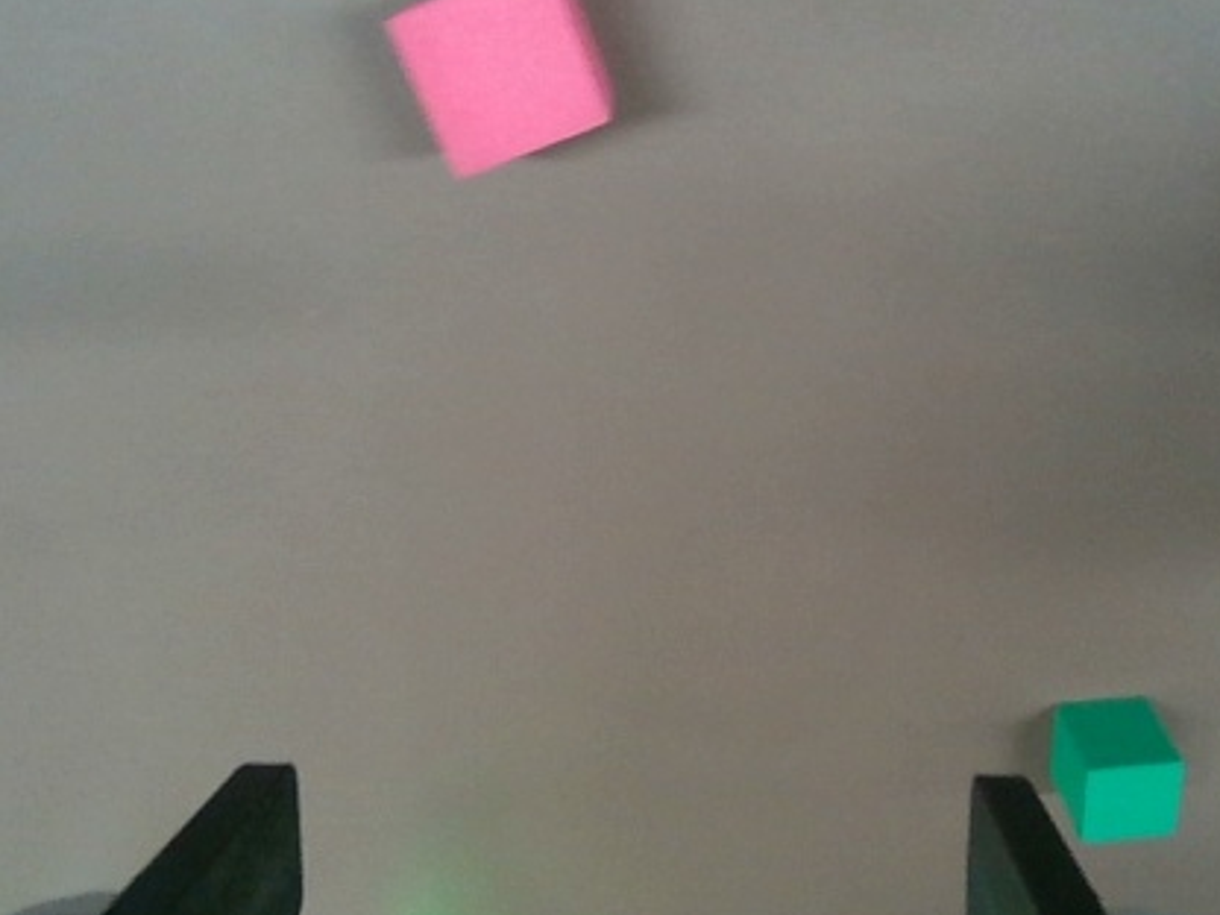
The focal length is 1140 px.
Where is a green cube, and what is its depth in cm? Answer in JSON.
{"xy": [1118, 769], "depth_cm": 55.6}
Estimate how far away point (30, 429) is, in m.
0.508
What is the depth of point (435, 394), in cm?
50.8
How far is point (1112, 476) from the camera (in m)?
0.542
